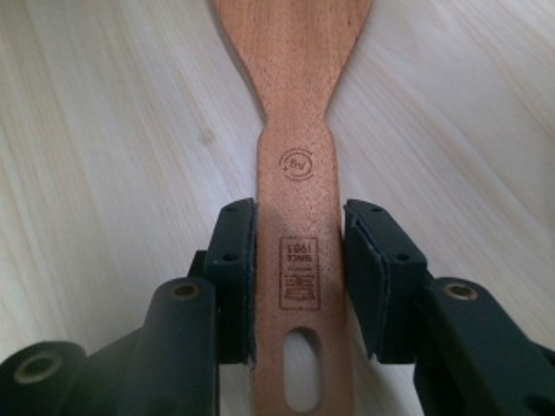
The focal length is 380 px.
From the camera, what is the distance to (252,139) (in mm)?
124

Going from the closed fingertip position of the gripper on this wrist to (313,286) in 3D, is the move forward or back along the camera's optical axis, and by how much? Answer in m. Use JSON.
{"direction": "back", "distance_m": 0.022}

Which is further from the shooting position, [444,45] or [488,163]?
[444,45]

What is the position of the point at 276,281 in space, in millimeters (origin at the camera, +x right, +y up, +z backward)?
(0, -18, -91)

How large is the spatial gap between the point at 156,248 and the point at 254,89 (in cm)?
6.3

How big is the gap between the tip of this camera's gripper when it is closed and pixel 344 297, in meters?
0.03

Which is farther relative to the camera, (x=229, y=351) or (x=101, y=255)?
(x=101, y=255)

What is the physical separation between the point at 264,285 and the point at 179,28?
115mm

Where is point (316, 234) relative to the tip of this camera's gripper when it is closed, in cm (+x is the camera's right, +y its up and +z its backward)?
(0.4, 0.1, 1.6)

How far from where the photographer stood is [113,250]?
11.1 centimetres

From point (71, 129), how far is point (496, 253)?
0.14m

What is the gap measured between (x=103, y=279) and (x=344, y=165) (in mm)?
81

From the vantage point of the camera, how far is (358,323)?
0.09 meters

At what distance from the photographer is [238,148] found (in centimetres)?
12.7

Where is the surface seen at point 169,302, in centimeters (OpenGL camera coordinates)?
(-1.9, -1.6, -6.5)

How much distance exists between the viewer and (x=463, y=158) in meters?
0.13

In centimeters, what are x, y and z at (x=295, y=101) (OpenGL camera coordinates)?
(0.6, 3.4, -12.0)

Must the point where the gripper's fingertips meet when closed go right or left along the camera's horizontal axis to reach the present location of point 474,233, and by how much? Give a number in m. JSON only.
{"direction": "right", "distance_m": 0.054}

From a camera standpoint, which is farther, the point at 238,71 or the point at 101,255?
the point at 238,71

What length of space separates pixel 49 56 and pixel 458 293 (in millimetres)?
160

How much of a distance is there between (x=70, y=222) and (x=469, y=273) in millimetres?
121

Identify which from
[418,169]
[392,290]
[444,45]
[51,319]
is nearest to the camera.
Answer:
[392,290]

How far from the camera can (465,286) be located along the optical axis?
6.9 cm

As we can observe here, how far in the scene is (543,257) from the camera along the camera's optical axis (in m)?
0.11

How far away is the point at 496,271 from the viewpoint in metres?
0.11

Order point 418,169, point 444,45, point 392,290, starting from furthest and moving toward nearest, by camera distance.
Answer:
point 444,45, point 418,169, point 392,290

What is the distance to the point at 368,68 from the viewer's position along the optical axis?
0.14 meters
